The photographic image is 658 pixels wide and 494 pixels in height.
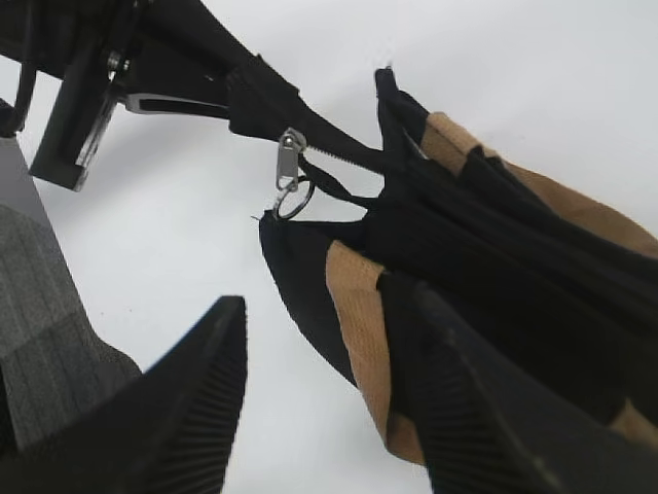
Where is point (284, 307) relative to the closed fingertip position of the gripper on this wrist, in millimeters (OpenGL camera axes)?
(-37, -39, -290)

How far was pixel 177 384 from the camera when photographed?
0.260 ft

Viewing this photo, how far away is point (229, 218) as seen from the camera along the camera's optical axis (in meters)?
0.448

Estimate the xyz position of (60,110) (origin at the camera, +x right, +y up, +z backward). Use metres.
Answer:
(-0.134, 0.058, -0.252)

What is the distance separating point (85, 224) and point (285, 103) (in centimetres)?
32.6

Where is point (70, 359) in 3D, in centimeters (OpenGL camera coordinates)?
(-71.1, -35.8, -138.7)

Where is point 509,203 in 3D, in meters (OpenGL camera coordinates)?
(0.076, 0.011, -0.215)

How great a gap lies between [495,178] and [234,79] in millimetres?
127

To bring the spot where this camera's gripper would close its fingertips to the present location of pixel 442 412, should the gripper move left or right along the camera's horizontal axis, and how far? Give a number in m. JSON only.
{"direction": "right", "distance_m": 0.022}

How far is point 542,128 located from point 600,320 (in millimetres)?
260

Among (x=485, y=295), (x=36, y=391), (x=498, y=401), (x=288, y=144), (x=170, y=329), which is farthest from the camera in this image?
(x=36, y=391)

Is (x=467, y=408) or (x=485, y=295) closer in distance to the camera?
(x=467, y=408)

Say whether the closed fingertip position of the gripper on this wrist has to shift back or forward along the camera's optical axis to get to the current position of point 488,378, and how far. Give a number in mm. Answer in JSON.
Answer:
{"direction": "back", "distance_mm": 38}

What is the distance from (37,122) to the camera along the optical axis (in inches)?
21.18

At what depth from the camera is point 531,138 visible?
1.354 ft

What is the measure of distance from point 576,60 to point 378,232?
30.6cm

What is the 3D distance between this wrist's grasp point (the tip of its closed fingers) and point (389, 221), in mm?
108

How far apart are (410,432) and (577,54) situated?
1.097 feet

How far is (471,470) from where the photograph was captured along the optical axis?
0.077 metres

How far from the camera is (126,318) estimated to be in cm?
44.0

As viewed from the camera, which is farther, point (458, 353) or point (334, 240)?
point (334, 240)

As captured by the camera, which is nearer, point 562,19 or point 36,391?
point 562,19

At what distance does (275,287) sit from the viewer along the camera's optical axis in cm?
41.8

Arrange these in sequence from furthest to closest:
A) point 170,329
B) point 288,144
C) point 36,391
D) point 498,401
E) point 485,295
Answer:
1. point 36,391
2. point 170,329
3. point 288,144
4. point 485,295
5. point 498,401

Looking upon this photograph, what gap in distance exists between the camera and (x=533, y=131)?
0.414 m

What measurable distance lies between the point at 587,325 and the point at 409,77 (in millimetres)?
315

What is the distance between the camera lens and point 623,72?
1.355ft
